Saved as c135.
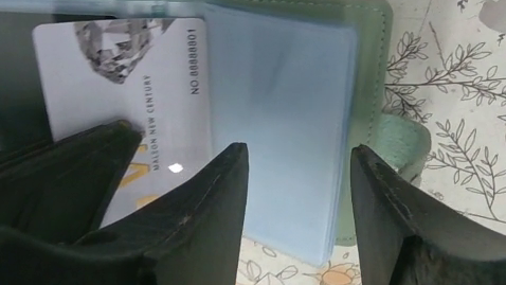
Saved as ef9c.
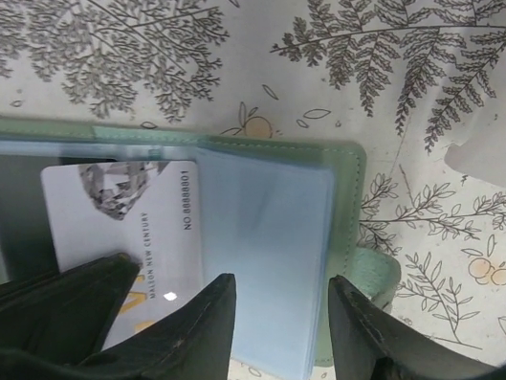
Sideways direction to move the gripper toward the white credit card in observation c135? left
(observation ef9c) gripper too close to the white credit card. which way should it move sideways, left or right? right
